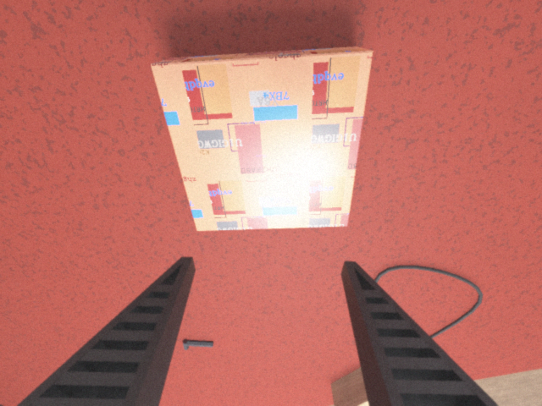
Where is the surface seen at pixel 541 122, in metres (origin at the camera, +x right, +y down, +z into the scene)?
(0.200, -0.060, 0.192)

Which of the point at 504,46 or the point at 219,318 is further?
the point at 219,318

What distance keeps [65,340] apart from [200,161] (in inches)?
15.65

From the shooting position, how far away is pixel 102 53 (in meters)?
0.171

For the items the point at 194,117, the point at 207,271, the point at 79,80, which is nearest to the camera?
the point at 194,117

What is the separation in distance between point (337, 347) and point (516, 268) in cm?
23.9

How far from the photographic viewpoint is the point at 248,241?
0.263m

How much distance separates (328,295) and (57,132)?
0.308 meters

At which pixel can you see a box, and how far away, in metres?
(267, 134), 0.163 metres

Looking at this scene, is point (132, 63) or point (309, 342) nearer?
point (132, 63)

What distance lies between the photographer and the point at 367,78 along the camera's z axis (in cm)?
14.4

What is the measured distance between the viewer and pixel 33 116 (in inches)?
7.68

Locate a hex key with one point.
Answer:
(196, 343)

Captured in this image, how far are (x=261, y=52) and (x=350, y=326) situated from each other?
1.111 ft

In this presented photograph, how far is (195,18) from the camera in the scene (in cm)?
16.0

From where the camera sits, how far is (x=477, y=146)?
0.667 ft

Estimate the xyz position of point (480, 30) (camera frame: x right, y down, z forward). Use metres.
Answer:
(0.130, -0.108, 0.161)

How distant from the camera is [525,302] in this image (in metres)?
0.312

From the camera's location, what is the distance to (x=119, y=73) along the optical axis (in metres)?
0.178

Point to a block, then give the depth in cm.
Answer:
(350, 390), 40.7 cm
